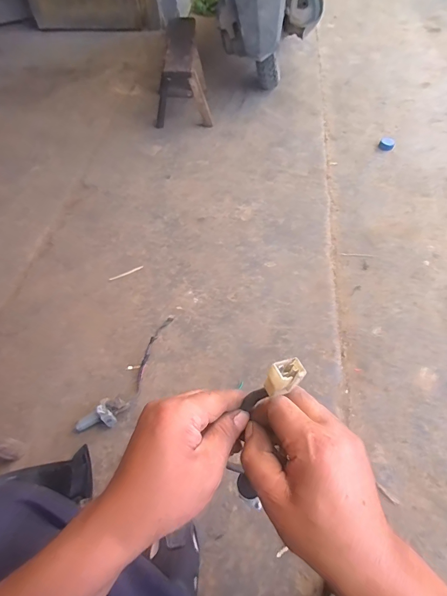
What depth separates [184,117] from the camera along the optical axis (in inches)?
60.43

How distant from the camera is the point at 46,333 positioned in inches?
35.69

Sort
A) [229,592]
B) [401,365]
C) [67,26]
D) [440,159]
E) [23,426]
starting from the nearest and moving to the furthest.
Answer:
[229,592] → [23,426] → [401,365] → [440,159] → [67,26]

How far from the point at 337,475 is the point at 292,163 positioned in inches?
53.34

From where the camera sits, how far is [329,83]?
1.77m

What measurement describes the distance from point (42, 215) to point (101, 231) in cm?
22.9

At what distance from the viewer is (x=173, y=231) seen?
1.14m

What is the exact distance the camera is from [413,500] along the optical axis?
73.2 cm

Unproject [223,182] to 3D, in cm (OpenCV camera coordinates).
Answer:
(-0.1, -44.0, 128.7)

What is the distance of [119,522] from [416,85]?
7.626 ft

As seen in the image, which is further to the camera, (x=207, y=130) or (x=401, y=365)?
(x=207, y=130)

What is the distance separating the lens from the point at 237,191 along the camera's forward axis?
1.26 meters

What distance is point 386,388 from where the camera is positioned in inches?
34.14

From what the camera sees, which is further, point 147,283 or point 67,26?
point 67,26

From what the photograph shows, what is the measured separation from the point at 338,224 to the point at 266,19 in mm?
874

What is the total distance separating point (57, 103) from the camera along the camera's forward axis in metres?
1.76

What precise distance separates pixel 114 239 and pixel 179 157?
0.51m

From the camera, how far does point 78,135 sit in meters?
1.59

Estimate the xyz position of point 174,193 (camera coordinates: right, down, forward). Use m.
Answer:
(-0.185, -0.392, 1.265)

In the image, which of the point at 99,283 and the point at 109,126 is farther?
the point at 109,126

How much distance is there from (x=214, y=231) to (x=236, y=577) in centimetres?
91.5

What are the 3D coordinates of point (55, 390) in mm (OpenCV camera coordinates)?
(-406, 223, 816)

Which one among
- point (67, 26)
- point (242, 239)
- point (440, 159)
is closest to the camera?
point (242, 239)
